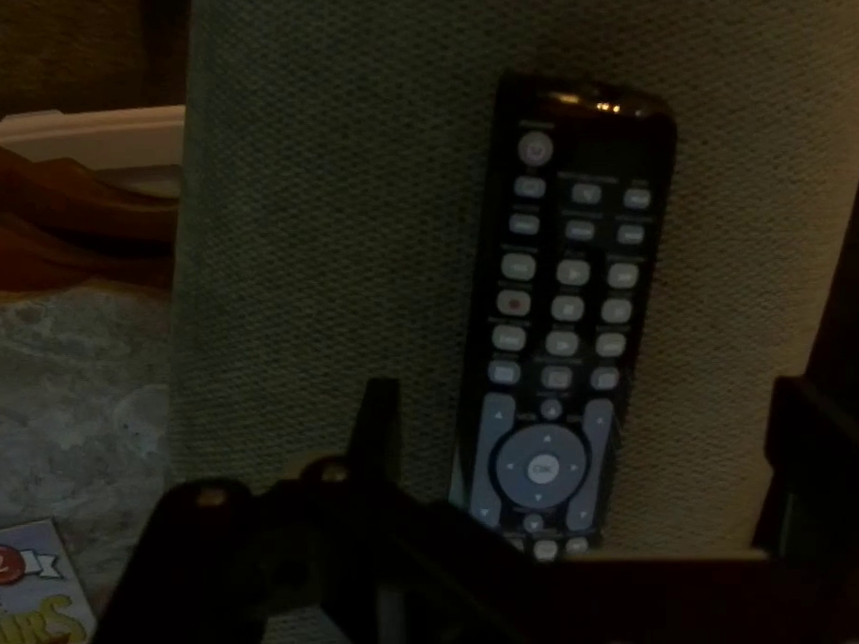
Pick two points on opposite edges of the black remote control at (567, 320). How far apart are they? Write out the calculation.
Actual size ~ 4.6 cm
Opposite edges: (471, 309), (640, 329)
Size in the image = sqrt((640 - 471)**2 + (329 - 309)**2) = 170 px
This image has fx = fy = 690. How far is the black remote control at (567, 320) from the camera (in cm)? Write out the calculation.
Depth = focal length * actual size / size in the image = 690 * 4.6 / 170 = 18.7 cm
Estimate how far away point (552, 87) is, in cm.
17.2
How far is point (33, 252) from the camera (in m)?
0.438
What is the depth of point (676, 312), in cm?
21.9
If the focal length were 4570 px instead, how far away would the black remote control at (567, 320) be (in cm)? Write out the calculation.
Depth = focal length * actual size / size in the image = 4570 * 4.6 / 170 = 123.7 cm
